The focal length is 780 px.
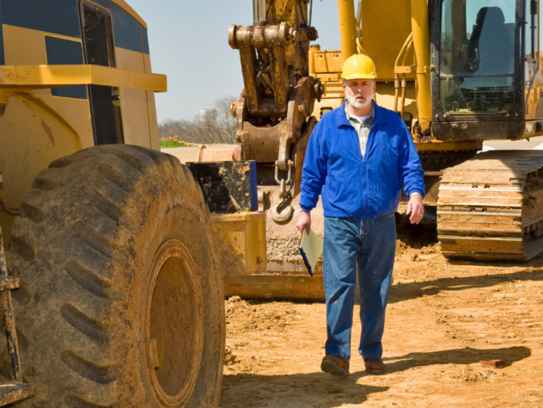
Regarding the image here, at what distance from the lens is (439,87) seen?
925 cm

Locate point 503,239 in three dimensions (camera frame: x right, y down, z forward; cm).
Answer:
(252, 39, 847)

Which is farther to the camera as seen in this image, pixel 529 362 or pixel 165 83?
pixel 529 362

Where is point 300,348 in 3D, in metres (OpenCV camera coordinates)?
(0.21, 1.06, 5.76)

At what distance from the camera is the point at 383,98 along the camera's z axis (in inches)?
402

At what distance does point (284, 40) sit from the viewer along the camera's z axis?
286 inches

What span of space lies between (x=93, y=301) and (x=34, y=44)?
1471mm

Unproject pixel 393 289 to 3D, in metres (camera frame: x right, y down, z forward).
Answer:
(1.26, 0.88, 8.03)

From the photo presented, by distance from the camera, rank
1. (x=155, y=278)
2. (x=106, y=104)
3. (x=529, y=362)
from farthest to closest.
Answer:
(x=529, y=362)
(x=106, y=104)
(x=155, y=278)

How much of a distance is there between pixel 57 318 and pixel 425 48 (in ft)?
24.3

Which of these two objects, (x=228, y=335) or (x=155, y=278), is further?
(x=228, y=335)

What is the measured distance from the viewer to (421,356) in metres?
5.45

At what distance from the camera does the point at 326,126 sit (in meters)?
5.10

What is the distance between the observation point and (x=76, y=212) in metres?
2.77

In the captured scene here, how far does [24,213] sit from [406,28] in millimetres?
7907

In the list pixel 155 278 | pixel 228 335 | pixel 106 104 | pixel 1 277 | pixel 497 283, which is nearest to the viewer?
pixel 1 277

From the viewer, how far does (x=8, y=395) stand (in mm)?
2521

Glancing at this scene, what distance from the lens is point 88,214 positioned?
278cm

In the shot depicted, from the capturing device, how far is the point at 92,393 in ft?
8.76

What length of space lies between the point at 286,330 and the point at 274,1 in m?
3.19

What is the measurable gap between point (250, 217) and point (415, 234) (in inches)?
288

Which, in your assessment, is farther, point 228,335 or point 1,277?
point 228,335

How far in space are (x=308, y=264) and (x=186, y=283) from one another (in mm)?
1951
